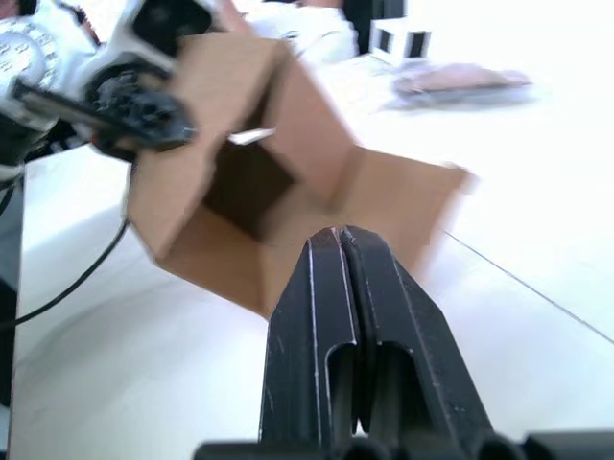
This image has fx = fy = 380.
### How far is the surface at (567,313) away from the surface at (353,306)?
0.289 metres

### checking depth order, the surface at (567,313) or the surface at (353,306) nearer the camera?
the surface at (353,306)

### What distance is the surface at (32,267) from the camera at?
0.405 metres

### which one closer to camera, the surface at (357,356) or the surface at (30,62)?
the surface at (357,356)

